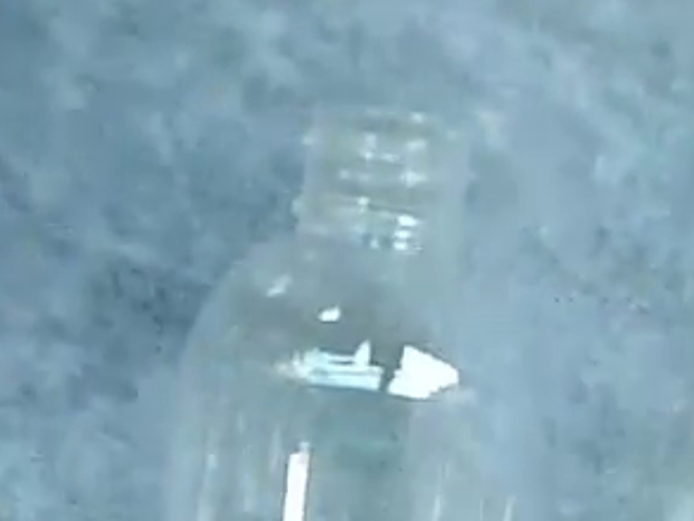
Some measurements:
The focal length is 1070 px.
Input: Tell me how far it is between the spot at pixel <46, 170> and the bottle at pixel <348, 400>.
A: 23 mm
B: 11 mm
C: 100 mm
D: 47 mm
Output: D
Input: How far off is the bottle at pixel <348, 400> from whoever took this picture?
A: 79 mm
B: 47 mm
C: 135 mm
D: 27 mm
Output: C
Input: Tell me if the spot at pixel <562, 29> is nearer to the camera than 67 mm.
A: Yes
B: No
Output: B
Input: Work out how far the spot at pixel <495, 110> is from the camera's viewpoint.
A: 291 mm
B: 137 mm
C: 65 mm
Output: B
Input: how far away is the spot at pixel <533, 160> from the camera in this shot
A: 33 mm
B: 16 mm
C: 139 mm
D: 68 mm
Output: C
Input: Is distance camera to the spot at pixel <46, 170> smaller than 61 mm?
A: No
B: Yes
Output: A
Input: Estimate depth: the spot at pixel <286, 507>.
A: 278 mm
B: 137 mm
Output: B
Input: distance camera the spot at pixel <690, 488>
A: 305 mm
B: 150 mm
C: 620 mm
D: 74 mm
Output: B
